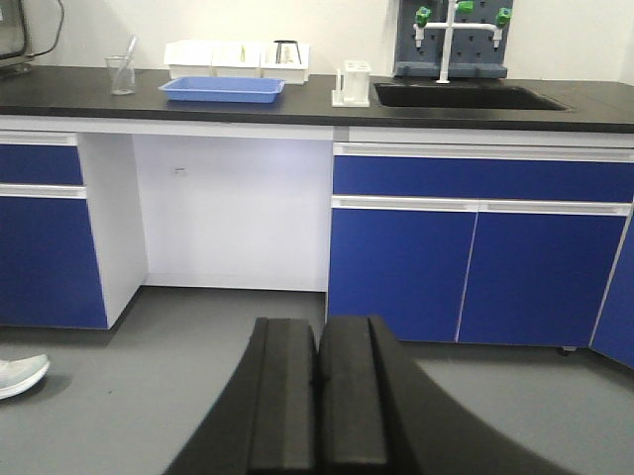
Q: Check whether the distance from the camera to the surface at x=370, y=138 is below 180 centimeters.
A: yes
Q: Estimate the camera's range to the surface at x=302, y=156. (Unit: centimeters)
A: about 163.6 centimeters
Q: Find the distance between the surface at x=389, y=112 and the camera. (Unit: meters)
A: about 1.253 meters
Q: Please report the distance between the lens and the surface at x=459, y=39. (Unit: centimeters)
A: about 176.7 centimeters
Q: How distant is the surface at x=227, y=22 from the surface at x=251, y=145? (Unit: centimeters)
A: about 53.3 centimeters
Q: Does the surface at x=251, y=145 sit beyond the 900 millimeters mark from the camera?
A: yes
